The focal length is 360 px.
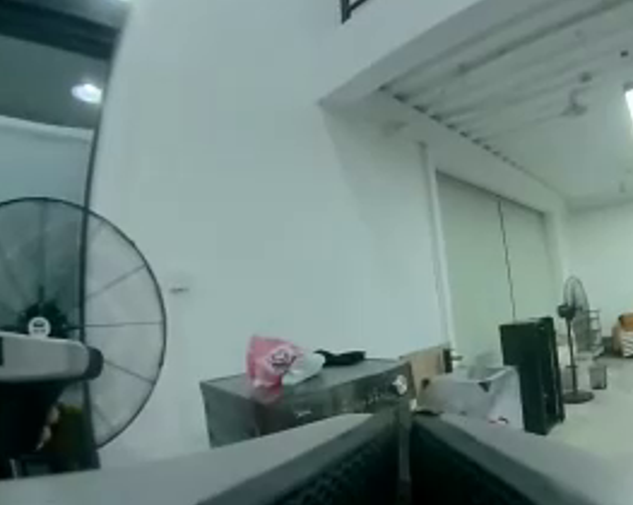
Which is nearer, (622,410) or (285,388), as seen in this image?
(285,388)

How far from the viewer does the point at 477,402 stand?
204.3 cm

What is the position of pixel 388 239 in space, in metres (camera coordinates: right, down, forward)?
(0.502, -0.091, 2.517)

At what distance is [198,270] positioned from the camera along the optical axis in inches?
66.87

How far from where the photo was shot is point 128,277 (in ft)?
4.942

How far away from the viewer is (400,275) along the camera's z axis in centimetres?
254.1

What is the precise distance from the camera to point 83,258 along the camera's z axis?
1.416 m

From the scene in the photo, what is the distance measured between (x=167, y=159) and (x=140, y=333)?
0.775 meters

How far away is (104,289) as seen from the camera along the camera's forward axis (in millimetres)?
1443

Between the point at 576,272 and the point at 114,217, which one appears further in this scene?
the point at 576,272

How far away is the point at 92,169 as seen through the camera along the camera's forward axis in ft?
4.925

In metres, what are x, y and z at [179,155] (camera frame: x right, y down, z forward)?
(-0.662, -0.452, 1.706)

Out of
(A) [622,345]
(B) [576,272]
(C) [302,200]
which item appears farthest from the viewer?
(B) [576,272]

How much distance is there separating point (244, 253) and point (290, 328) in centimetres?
45.7

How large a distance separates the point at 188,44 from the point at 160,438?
6.182ft

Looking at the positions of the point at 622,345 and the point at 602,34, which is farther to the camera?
the point at 622,345

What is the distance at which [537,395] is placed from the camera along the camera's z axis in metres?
2.708

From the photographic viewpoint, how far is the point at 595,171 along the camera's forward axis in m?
3.962

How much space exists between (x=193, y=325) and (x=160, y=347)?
16.01 inches

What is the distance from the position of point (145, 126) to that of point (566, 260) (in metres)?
6.135

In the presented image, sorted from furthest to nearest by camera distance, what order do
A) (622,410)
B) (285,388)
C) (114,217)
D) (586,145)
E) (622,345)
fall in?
1. (622,345)
2. (586,145)
3. (622,410)
4. (114,217)
5. (285,388)

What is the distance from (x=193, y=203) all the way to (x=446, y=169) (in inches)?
96.21

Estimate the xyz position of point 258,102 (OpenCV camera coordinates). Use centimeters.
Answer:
(-35.2, -85.0, 201.3)
